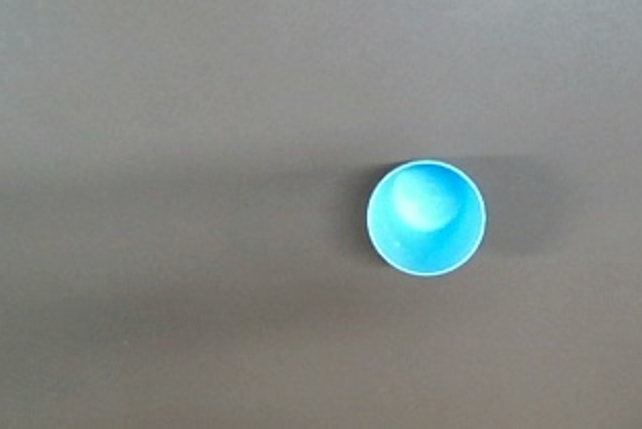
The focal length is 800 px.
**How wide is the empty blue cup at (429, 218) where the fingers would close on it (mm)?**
Just about 85 mm.

